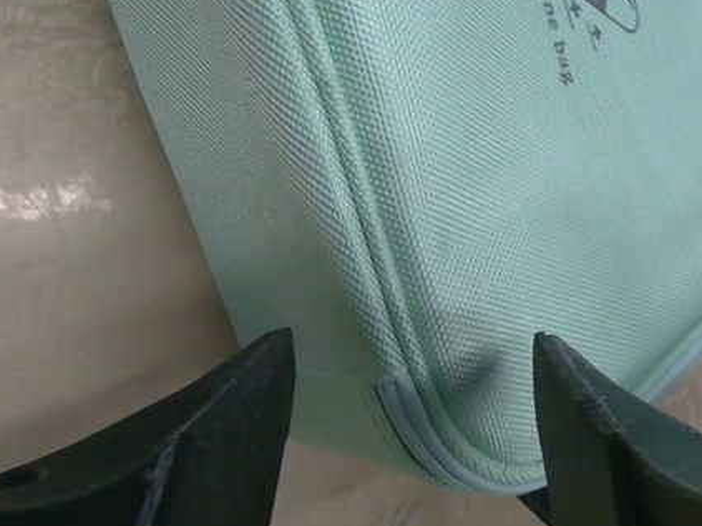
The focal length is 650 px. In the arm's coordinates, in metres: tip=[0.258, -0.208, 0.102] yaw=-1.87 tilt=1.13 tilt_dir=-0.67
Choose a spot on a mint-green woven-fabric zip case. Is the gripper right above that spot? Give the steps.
Mint-green woven-fabric zip case: at (453, 73)
Spot straight below the gripper: (406, 344)
Offset right in the picture ≈ 0.010 m
Offset up in the picture ≈ 0.068 m
Picture right, in the arm's axes = (cos(yaw), sin(yaw)) = (cos(-1.87), sin(-1.87)) = (-0.295, -0.956)
Picture up, in the arm's axes = (-sin(yaw), cos(yaw)) = (0.956, -0.295)
Move = offset right × picture right + offset up × picture up = 0.010 × (-0.295, -0.956) + 0.068 × (0.956, -0.295) = (0.062, -0.030) m
Goal = tip + move = (0.258, -0.208) + (0.062, -0.030) = (0.320, -0.238) m
Length of the move = √(0.062² + (-0.030)²) = 0.069 m
Lined up (within 0.02 m)? 0.069 ≥ 0.02, so no
